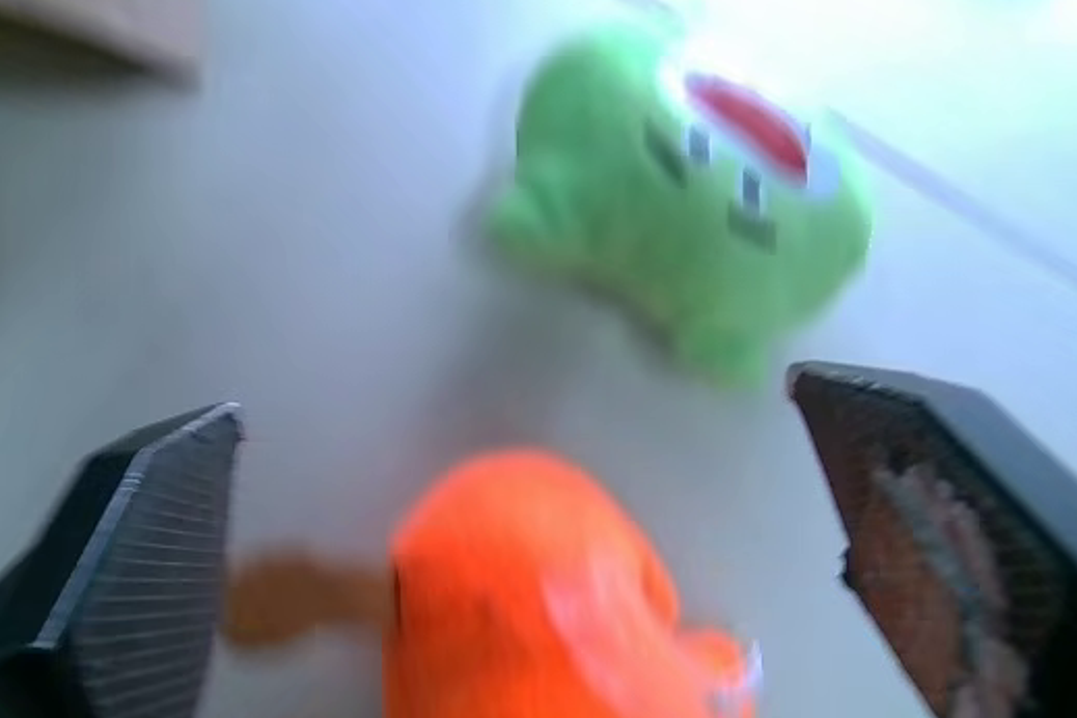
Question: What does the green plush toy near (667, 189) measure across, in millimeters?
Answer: About 66 millimeters

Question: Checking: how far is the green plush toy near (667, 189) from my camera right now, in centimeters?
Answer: About 19.6 centimeters

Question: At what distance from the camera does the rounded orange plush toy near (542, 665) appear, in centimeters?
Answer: About 13.4 centimeters

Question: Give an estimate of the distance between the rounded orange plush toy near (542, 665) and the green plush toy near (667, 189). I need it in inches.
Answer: About 4.6 inches

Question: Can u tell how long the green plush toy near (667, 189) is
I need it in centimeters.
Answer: About 9.4 centimeters

